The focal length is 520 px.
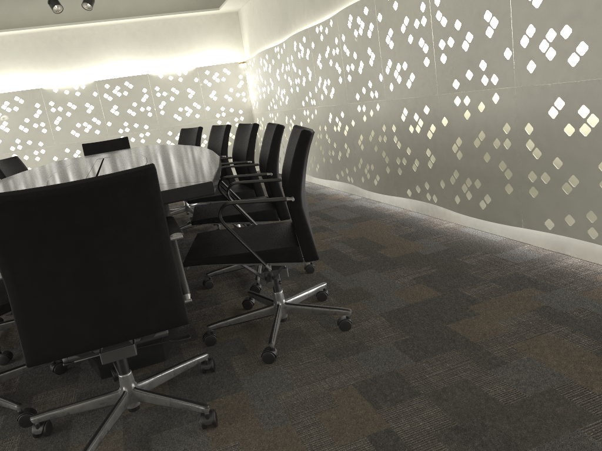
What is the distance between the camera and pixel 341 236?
3188 millimetres

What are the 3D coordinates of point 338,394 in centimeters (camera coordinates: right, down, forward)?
(11, 50, 153)

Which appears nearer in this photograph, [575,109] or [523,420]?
[523,420]

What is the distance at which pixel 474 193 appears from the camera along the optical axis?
2.72m

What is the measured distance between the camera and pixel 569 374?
145 centimetres

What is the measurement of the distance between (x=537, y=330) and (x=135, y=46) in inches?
231

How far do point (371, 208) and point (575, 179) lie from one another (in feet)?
5.66

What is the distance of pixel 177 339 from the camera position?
5.28ft

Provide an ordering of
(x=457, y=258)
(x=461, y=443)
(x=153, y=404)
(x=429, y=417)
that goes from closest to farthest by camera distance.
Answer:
(x=461, y=443), (x=429, y=417), (x=153, y=404), (x=457, y=258)

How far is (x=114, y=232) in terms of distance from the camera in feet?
4.29

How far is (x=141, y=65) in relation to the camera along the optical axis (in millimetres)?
6320

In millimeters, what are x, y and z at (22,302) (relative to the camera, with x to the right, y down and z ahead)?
(-692, 192, 1293)

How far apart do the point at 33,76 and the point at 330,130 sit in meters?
3.78

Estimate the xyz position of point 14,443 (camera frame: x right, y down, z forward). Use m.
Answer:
(-0.85, 0.65, 1.55)

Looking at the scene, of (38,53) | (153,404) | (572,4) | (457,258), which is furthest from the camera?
(38,53)

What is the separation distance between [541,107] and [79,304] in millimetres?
1911

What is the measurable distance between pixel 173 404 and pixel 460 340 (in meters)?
0.94

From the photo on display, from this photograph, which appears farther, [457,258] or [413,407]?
[457,258]

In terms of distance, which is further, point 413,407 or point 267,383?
point 267,383

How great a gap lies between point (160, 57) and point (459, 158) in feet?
15.2

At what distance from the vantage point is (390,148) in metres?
3.49

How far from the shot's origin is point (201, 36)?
21.3 feet

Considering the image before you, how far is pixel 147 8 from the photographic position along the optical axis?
6233 millimetres
